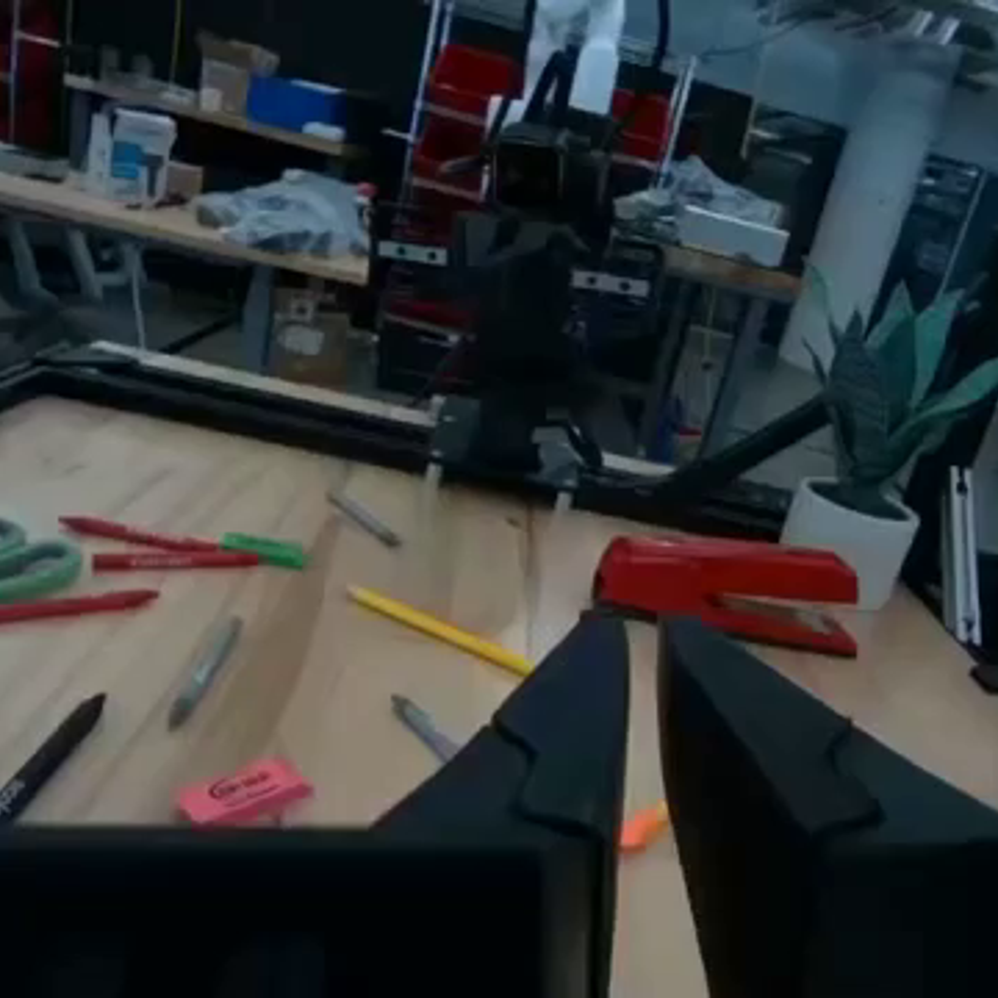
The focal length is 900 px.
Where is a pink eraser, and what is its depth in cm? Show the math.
Position in the image: (256, 791)
Edge pixels: (186, 817), (297, 775)
Apparent size = √((297 − 186)² + (817 − 775)²) = 119 px
Real size ≈ 4.4 cm
Distance = focal length × real size / apparent size = 900 × 4.4 / 119 = 33.3 cm
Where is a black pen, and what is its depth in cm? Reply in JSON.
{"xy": [54, 752], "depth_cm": 33.5}
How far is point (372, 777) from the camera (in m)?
0.373
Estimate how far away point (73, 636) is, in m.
0.412
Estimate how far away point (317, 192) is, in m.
2.210
